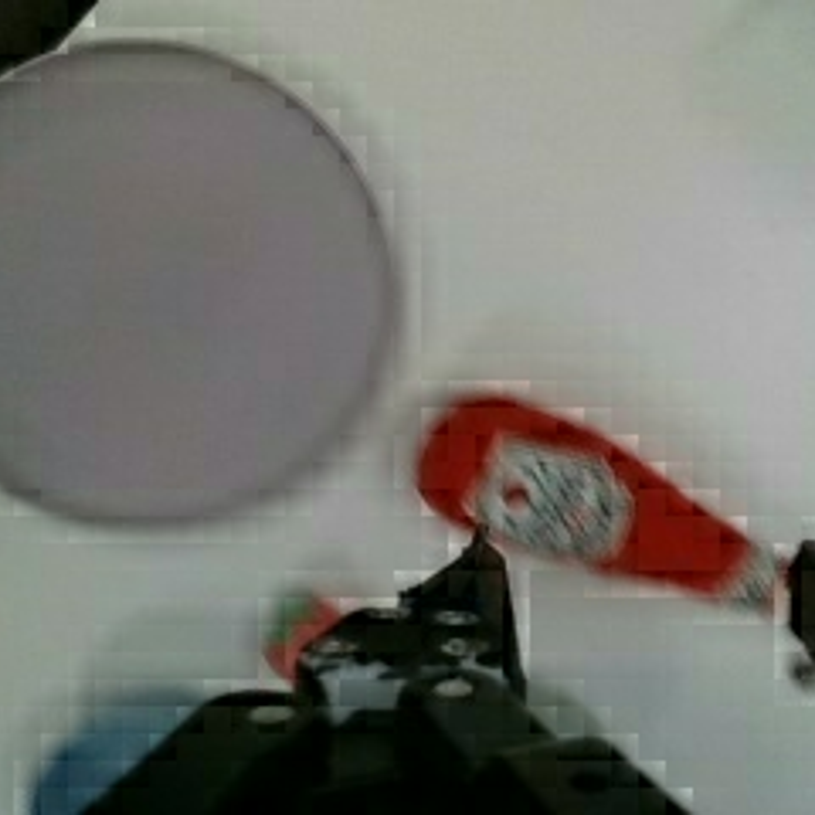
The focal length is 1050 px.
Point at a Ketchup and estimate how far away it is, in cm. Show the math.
Pixel: (589, 514)
Endpoints: (580, 566), (626, 449)
Size in the image = √((626 - 580)² + (566 - 449)²) = 126 px
Real size ≈ 6.2 cm
Distance = focal length × real size / size in the image = 1050 × 6.2 / 126 = 51.7 cm
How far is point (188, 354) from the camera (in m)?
0.539
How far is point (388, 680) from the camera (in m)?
0.120
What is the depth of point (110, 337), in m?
0.532
